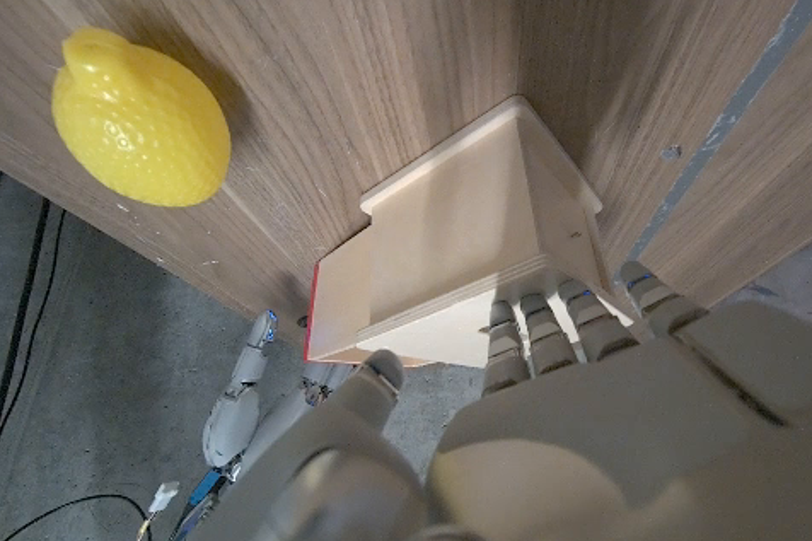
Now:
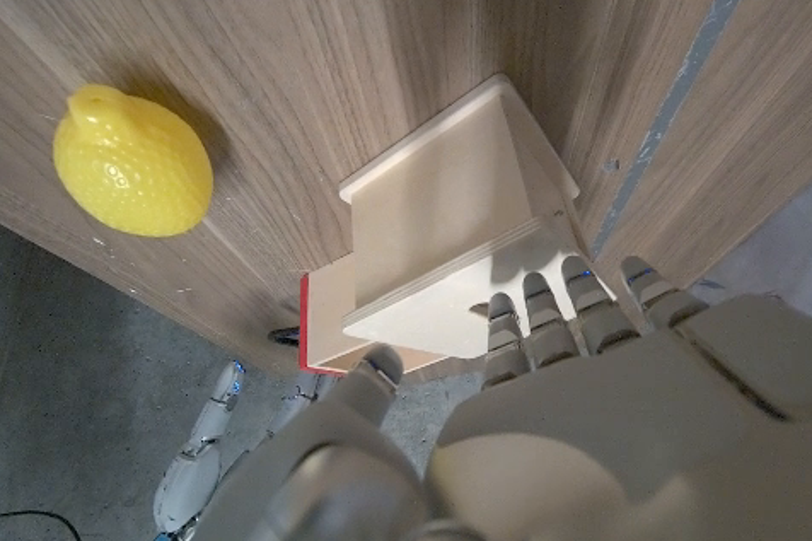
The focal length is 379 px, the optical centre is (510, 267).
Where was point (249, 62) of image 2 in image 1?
[269, 10]
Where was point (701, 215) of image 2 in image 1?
[765, 215]
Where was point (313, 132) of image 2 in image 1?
[339, 97]
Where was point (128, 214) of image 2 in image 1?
[135, 179]
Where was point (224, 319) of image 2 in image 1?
[250, 293]
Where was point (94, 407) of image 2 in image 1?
[136, 363]
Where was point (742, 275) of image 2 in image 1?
[802, 283]
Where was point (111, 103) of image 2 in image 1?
[110, 50]
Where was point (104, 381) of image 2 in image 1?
[146, 339]
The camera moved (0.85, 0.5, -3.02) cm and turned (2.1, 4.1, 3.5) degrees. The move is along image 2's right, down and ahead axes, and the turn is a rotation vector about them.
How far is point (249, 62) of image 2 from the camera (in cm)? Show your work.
In image 1: (269, 10)
Lens distortion: small, but non-square pixels can throw off triangulation
Depth ≈ 19.1 cm
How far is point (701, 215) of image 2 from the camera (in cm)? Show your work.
In image 1: (765, 215)
Lens distortion: small
Without the rotation = (765, 215) rotated by (-2.1, -4.1, -3.5) degrees = (723, 217)
Shift in x = 723 - 701 = 22 px
Pixels from centre = 723 - 510 = 213 px
Depth = (focal length × move right - pixels from centre × move ahead) / shift = (379 × 0.85 - 213 × (-3.02)) / 22 = (322.15 - (-643.26)) / 22 = 965.41 / 22 = 43.9 cm
